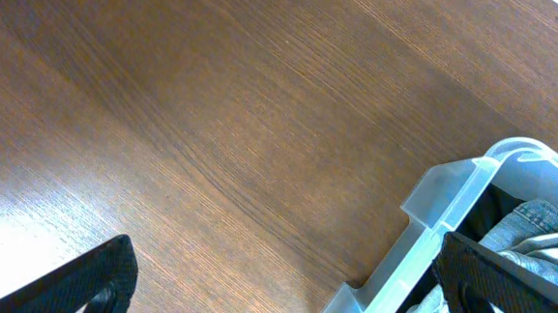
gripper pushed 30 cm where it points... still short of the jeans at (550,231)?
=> No.
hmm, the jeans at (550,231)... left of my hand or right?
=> right
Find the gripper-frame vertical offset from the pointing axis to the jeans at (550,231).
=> 16.0 cm down.
